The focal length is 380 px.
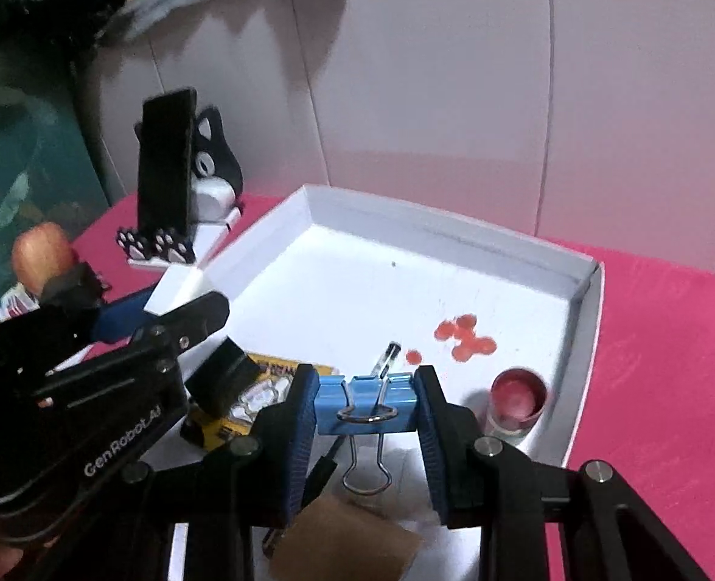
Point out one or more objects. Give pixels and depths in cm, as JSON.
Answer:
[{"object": "red cup", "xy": [518, 402], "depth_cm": 15.9}, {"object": "tray", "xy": [588, 305], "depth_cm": 20.7}, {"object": "brown card", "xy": [344, 560], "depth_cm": 11.3}, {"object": "blue binder clip", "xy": [365, 402], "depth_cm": 10.8}]

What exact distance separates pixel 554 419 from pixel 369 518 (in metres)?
0.111

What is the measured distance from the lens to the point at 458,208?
31.1 cm

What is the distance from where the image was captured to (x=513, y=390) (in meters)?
0.163

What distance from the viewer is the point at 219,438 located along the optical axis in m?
0.192

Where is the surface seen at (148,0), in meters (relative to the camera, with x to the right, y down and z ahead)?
(-0.226, -0.304, 0.260)

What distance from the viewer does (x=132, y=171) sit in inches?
18.38

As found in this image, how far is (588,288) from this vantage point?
21.6 cm

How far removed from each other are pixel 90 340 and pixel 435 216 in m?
0.232

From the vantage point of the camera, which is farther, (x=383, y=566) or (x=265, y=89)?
(x=265, y=89)

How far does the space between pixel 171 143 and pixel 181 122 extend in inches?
0.87

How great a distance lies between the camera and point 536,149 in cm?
24.4

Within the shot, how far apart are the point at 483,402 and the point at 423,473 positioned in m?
0.054

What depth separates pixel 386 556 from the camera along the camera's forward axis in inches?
4.44

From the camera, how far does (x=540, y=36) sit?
0.184m

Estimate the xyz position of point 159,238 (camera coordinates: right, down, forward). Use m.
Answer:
(-0.175, -0.044, 0.296)

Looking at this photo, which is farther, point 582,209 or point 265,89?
point 265,89

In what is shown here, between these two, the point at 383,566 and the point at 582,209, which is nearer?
the point at 383,566
